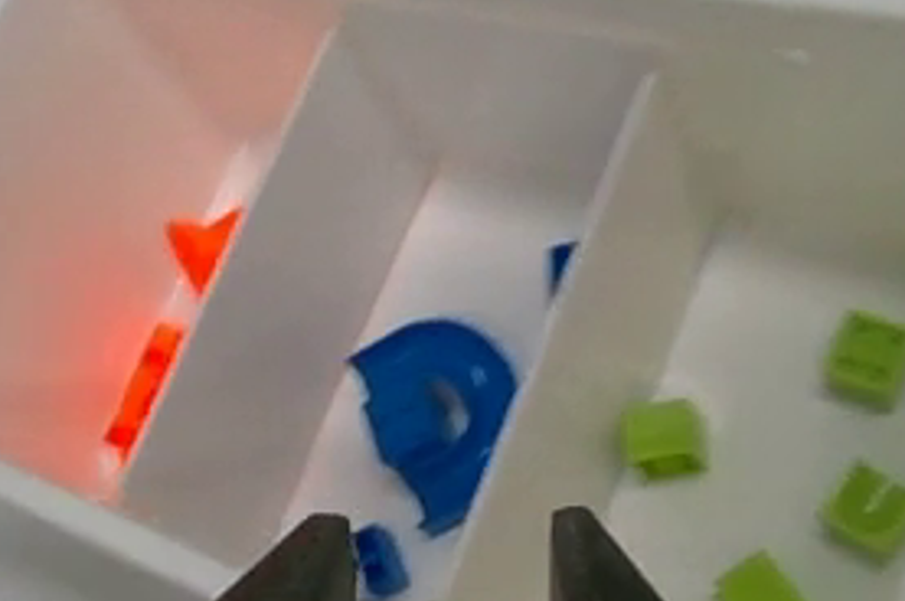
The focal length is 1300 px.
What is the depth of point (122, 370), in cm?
38.3
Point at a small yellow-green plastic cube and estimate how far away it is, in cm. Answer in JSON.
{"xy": [870, 354], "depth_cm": 28.6}
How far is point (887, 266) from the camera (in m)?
0.299
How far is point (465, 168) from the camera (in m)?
0.355
